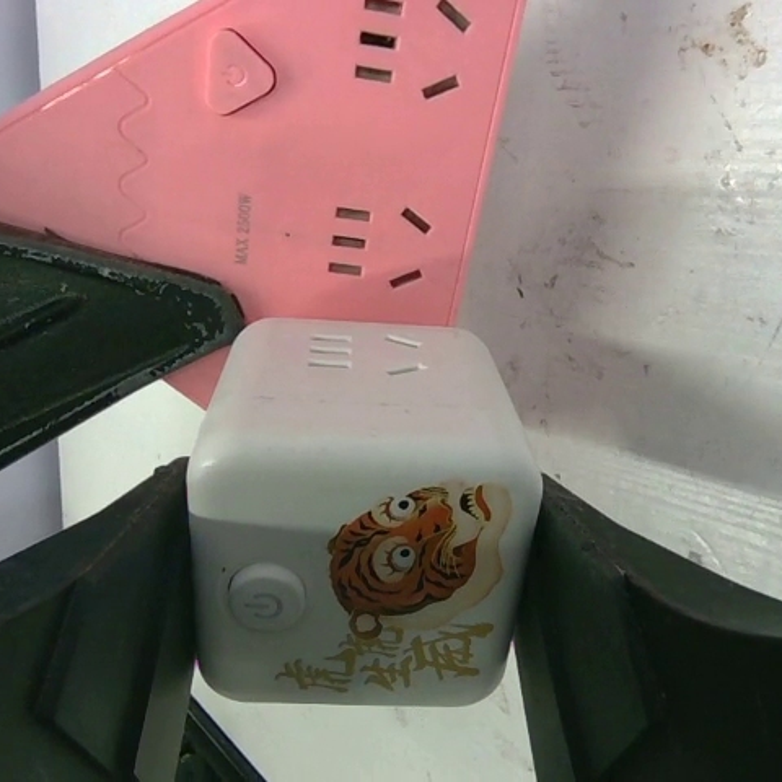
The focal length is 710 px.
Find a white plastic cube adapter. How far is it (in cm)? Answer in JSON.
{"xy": [365, 476], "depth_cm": 10.7}
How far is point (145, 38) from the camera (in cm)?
14.0
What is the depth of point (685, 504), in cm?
18.7
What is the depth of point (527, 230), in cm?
21.5
